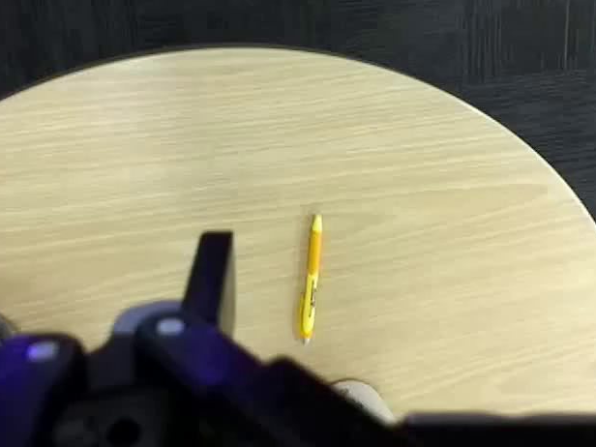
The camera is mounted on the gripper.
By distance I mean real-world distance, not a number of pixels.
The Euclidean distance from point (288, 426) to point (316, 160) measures 561 mm.
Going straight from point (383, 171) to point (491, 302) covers 193 mm.
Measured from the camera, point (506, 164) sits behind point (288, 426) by 593 mm.
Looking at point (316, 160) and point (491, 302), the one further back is point (491, 302).
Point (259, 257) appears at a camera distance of 669 mm.
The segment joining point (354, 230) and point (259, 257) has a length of 94 mm.
